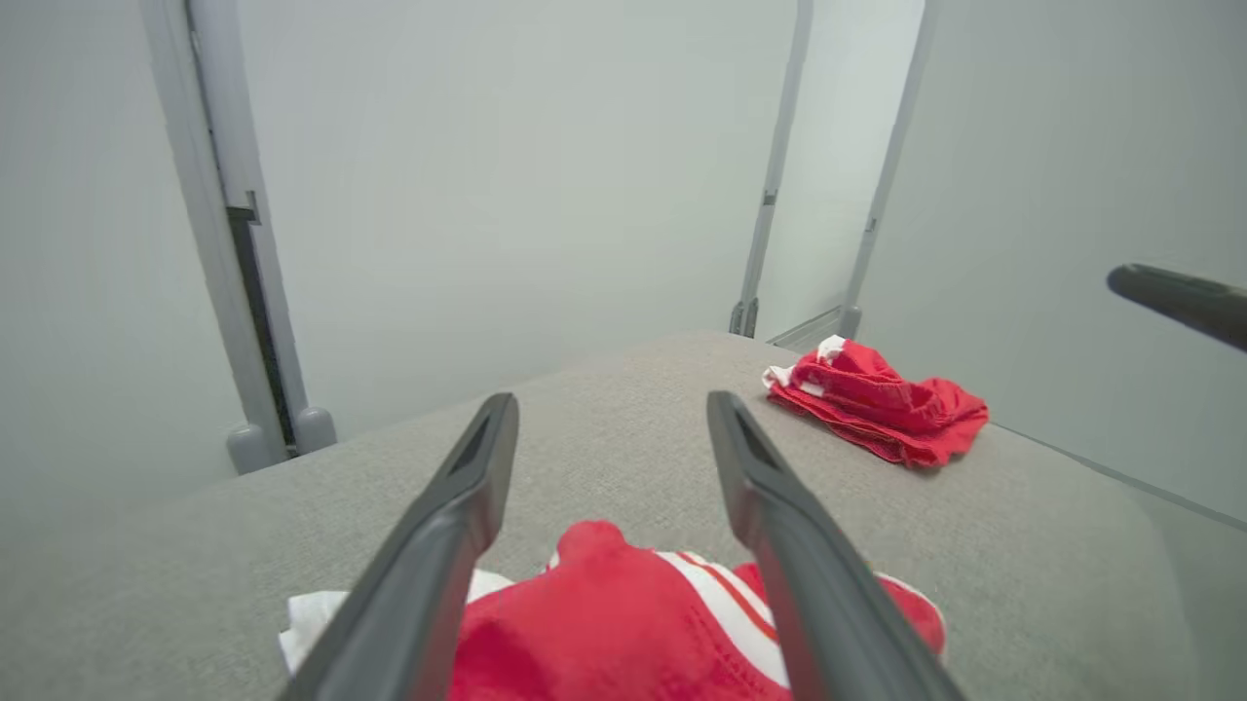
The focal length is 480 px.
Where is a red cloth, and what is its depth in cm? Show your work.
Location: (916, 422)
Opposite edges: (792, 368), (971, 442)
Size in pixels = √((971 − 792)² + (442 − 368)²) = 194 px
Actual size ≈ 15.5 cm
Depth = focal length × actual size / size in pixels = 480 × 15.5 / 194 = 38.4 cm
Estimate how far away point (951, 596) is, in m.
0.264
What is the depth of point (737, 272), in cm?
119.8
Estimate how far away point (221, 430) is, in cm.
54.8
